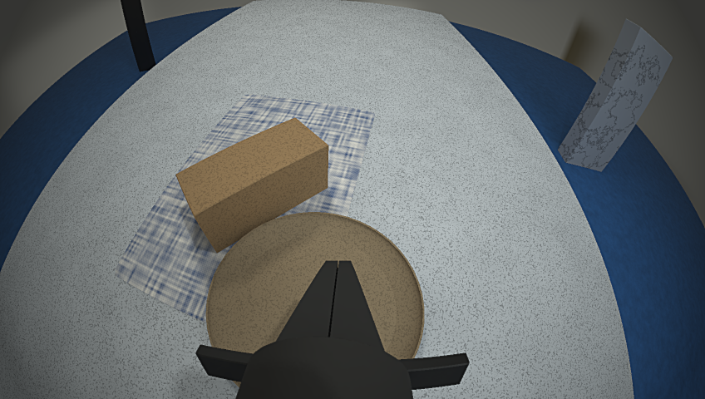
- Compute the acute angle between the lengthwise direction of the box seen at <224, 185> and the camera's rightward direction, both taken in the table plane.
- approximately 41 deg
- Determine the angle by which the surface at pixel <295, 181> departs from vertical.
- approximately 0 deg
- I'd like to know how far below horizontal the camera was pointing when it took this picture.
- approximately 51 deg
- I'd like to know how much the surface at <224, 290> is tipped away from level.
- approximately 23 deg
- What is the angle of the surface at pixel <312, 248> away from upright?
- approximately 90 deg
